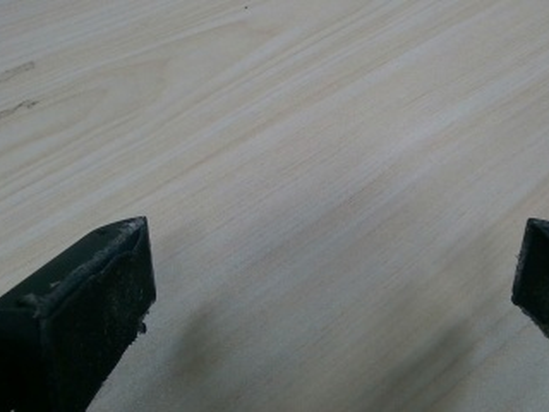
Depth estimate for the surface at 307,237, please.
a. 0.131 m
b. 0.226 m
a.

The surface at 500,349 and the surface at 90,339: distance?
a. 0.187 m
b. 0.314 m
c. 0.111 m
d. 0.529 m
c.

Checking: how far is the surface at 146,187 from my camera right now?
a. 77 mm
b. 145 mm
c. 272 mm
b.

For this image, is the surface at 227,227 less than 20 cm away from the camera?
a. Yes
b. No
a.

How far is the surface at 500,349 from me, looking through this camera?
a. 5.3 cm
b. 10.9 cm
b.

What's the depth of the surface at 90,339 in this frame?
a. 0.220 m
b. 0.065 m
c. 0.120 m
b.

